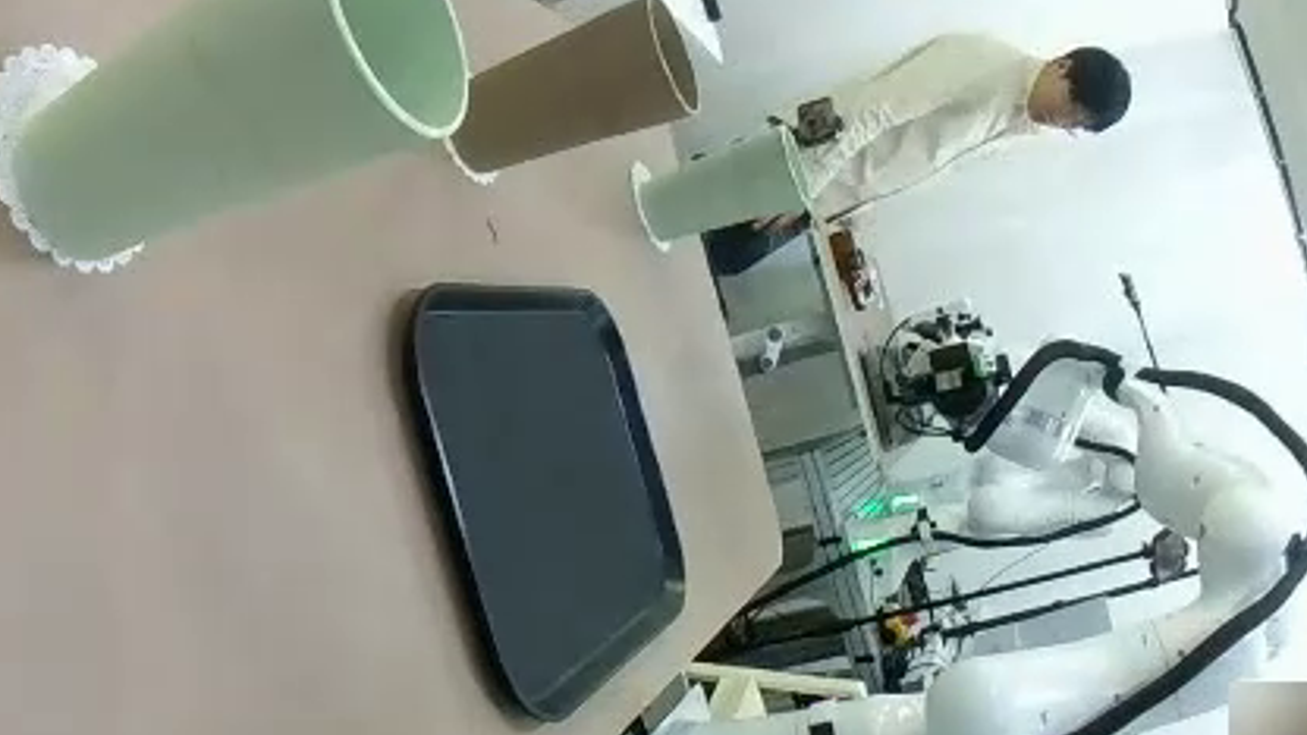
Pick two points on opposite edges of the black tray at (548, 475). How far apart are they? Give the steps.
True size ≈ 27.2 cm
Edge pixels: (494, 289), (606, 679)
Size in the image = sqrt((606 - 494)^2 + (679 - 289)^2) = 406 px
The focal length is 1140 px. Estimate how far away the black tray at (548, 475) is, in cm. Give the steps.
Distance = focal length * true size / size in the image = 1140 * 27.2 / 406 = 76.4 cm
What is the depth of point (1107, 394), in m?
1.316
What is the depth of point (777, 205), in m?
1.103
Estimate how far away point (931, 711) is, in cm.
108.3
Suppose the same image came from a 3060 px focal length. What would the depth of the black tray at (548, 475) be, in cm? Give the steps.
Distance = focal length * true size / size in the image = 3060 * 27.2 / 406 = 205.0 cm
